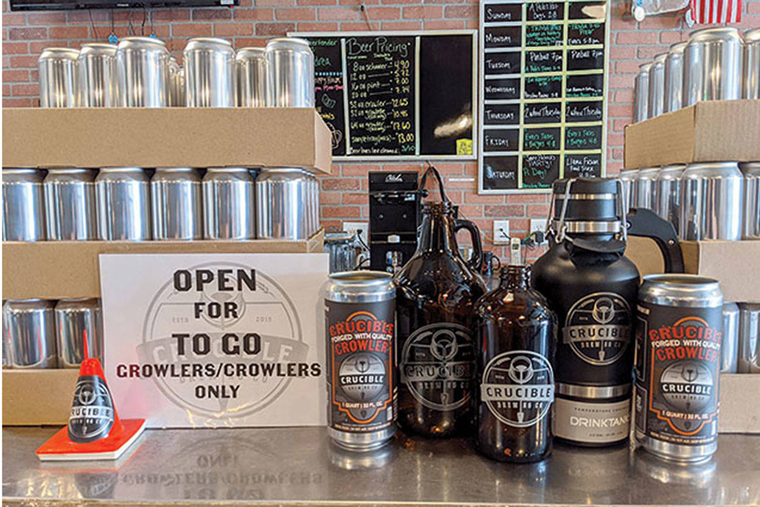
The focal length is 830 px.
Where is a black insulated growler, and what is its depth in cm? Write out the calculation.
Position in the image: (595, 303)
Endpoints: (591, 444), (599, 180)
Size in pixels = √((599 − 591)² + (444 − 180)²) = 264 px
Physical size ≈ 28.8 cm
Depth = focal length × physical size / size in pixels = 830 × 28.8 / 264 = 90.5 cm
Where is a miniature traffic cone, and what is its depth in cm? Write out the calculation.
Position in the image: (91, 420)
Endpoints: (83, 458), (85, 330)
Size in pixels = √((85 − 83)² + (458 − 330)²) = 128 px
Physical size ≈ 14.3 cm
Depth = focal length × physical size / size in pixels = 830 × 14.3 / 128 = 92.7 cm
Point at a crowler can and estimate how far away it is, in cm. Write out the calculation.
Position in the image: (677, 365)
Endpoints: (677, 459), (679, 274)
Size in pixels = √((679 − 677)² + (459 − 274)²) = 185 px
Physical size ≈ 19.4 cm
Depth = focal length × physical size / size in pixels = 830 × 19.4 / 185 = 87.0 cm
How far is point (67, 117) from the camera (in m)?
0.982
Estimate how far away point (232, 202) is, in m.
0.982
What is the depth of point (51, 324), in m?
0.987
